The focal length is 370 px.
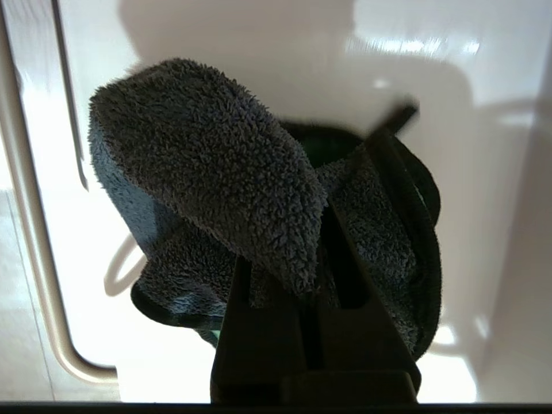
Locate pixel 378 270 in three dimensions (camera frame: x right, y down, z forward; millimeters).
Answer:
(33, 21, 124)

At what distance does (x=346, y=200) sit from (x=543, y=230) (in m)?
0.106

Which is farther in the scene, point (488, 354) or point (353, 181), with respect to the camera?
point (488, 354)

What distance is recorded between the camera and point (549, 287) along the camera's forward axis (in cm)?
17.5

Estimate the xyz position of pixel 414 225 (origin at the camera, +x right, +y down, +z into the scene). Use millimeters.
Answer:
(45, 6, 125)

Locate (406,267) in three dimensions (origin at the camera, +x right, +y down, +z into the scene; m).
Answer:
(0.042, 0.020, 0.123)

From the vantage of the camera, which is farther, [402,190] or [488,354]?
[488,354]

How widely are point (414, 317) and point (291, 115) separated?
10.3 centimetres

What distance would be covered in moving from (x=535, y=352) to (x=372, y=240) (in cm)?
12.6

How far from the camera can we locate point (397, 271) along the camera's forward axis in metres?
0.123

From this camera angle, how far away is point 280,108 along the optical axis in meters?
0.176

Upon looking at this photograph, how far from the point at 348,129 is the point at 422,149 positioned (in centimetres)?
4.0

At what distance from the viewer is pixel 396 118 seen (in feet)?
0.592

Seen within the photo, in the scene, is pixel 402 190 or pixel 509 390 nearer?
pixel 402 190

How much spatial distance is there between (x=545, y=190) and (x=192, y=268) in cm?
15.8

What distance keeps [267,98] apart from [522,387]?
0.194 meters

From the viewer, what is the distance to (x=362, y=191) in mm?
133

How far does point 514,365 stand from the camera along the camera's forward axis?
7.75 inches

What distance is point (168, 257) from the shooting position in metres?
0.121

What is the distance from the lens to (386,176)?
0.133 metres

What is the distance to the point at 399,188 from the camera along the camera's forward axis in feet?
0.423
